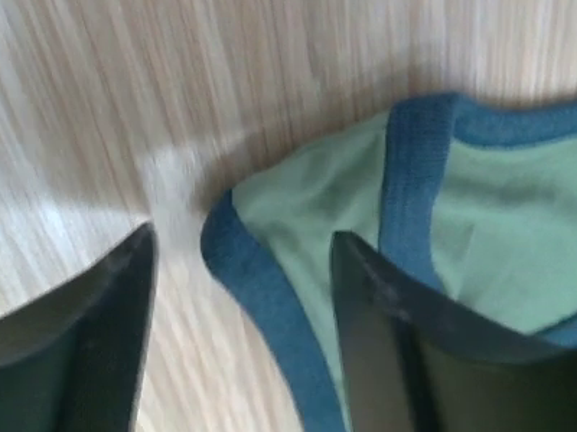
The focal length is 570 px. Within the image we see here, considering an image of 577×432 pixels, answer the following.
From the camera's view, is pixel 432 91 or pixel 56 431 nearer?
pixel 56 431

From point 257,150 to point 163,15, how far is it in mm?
46

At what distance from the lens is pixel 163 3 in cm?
12.7

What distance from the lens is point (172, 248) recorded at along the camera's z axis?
6.55 inches

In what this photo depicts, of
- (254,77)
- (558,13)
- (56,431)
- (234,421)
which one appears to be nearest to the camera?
(56,431)

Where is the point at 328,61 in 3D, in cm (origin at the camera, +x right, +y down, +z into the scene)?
(1.1, -4.1, 14.9)

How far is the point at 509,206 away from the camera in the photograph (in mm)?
204

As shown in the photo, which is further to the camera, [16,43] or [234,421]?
[234,421]

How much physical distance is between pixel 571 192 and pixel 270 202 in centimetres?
11.8

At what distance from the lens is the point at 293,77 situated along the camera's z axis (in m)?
0.149

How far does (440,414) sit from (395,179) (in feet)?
0.366

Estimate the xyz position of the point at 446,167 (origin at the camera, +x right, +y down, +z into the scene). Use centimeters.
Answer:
(4.9, -1.5, 18.0)

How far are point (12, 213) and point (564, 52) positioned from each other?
16.7 centimetres

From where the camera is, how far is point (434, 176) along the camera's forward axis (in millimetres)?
175

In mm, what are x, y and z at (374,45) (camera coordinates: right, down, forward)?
(23, -46, 151)

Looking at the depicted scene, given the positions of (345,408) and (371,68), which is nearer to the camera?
(371,68)

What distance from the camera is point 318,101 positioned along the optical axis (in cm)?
15.5

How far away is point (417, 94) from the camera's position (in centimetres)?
16.5

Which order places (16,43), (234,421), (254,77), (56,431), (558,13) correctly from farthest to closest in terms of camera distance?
(234,421), (558,13), (254,77), (16,43), (56,431)

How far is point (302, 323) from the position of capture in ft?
0.641

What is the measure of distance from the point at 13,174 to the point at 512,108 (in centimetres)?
14.7

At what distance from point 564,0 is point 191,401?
178 millimetres

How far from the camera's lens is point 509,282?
0.228m
